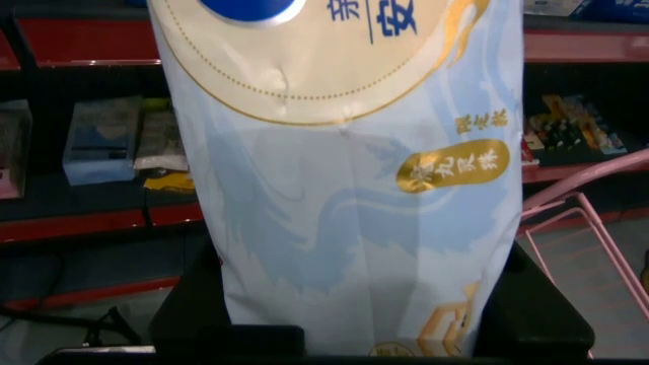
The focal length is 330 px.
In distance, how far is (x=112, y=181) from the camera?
67.0 centimetres

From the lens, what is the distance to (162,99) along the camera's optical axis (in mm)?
751

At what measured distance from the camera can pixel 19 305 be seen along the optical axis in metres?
0.91

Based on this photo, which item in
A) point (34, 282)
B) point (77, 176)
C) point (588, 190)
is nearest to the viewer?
point (77, 176)

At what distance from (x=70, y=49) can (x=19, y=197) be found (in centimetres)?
48.0

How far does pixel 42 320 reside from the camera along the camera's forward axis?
941 mm

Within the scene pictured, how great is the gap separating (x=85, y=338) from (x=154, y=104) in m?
0.72

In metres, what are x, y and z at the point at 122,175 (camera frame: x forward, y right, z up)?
(0.665, -0.400, 0.016)

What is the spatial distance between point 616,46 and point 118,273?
4.031 ft

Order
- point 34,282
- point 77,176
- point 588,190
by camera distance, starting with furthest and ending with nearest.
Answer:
point 588,190 > point 34,282 > point 77,176

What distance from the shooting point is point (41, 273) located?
934 millimetres

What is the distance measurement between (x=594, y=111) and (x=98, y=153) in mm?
1297

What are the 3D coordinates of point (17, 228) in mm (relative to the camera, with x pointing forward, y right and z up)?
(628, -574, -84)

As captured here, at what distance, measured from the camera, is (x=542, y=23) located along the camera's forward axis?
0.43 m

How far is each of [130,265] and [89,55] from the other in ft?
2.78

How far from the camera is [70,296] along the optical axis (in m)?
0.95

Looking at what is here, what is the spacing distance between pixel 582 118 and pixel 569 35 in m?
0.68

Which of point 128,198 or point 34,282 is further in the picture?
point 34,282

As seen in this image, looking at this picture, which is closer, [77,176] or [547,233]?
[77,176]

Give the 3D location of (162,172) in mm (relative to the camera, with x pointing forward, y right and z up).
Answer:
(689, -330, 23)

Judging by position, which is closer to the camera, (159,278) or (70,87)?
(70,87)

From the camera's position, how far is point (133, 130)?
27.11 inches

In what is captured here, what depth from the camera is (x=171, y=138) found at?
0.69 metres
